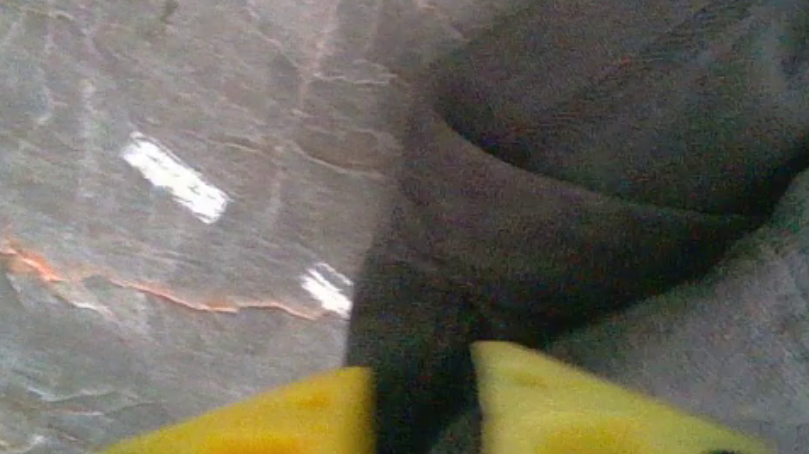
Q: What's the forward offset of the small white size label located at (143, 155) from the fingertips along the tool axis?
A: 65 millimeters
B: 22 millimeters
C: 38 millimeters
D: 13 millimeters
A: C
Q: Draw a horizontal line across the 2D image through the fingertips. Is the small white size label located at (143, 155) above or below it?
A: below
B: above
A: B
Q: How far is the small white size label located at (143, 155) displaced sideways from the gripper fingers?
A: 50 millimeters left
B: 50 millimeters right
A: A
